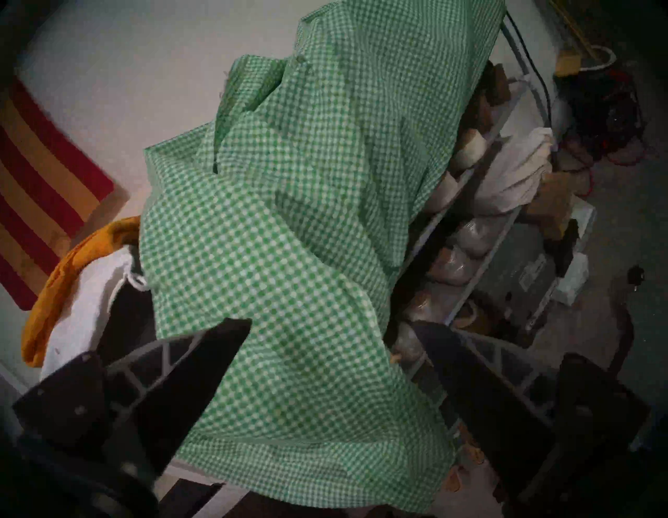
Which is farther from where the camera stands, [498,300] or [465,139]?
[498,300]

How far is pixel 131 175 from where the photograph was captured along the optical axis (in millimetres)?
439

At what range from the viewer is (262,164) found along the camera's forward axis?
7.61 inches

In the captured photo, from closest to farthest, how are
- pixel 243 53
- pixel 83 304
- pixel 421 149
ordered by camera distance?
pixel 83 304, pixel 421 149, pixel 243 53

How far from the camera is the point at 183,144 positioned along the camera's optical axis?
249 mm

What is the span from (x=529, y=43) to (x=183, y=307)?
5.281 ft

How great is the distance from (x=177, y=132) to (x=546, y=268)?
2.852 feet

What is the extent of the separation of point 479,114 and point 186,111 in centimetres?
55.3

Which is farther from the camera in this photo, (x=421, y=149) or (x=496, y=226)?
(x=496, y=226)

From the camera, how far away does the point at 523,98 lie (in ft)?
2.858

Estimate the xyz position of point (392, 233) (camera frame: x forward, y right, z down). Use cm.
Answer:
(27.9, 6.7, -2.7)

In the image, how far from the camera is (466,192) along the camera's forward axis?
0.533 metres

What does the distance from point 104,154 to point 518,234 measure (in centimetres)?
85.1

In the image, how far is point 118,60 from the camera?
0.369 m

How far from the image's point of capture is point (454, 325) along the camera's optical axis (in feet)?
1.720

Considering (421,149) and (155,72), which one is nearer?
(421,149)

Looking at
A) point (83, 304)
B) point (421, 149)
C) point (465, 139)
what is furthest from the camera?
point (465, 139)

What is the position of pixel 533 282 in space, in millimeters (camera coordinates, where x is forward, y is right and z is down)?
(531, 461, 57)

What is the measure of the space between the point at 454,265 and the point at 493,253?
0.314 feet

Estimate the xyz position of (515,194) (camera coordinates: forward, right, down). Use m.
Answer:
(0.470, 0.368, -0.127)

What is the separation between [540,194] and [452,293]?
13.08 inches

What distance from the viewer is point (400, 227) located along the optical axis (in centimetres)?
28.3

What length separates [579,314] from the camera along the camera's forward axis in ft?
2.193
